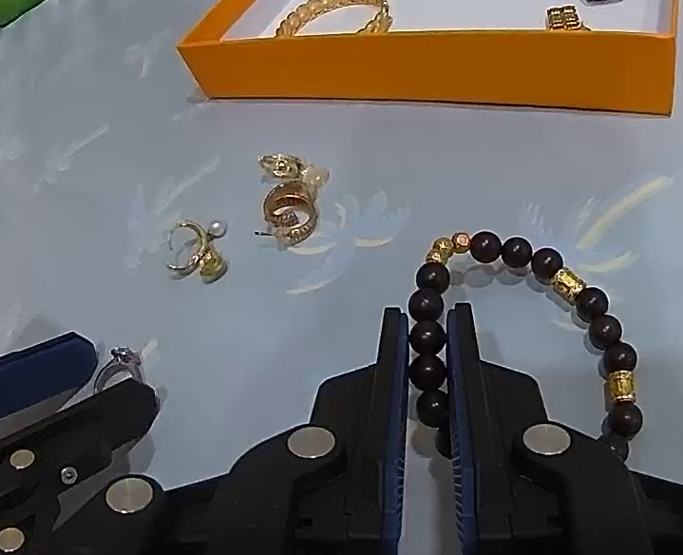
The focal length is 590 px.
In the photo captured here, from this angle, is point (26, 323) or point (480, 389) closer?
point (480, 389)

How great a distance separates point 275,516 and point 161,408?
113mm

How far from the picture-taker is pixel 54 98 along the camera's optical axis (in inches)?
13.84

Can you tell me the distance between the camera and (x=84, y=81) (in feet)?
1.14

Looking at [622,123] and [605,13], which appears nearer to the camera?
[622,123]

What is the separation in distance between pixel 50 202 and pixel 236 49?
0.13 meters

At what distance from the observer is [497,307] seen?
15.0cm

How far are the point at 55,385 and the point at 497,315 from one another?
0.465 feet

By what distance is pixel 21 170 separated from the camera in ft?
1.01

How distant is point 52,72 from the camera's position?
386 mm

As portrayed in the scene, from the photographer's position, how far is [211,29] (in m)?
0.26

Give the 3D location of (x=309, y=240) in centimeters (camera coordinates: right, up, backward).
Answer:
(-1.0, 1.2, -18.9)

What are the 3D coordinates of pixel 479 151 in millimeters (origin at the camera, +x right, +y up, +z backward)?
(45, 41, -184)

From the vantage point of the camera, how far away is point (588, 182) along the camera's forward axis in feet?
0.53

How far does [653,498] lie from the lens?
71 millimetres

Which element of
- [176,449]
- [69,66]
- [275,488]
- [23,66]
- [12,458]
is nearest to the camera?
[275,488]

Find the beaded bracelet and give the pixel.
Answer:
(525, 254)

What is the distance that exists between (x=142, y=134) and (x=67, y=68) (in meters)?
0.17
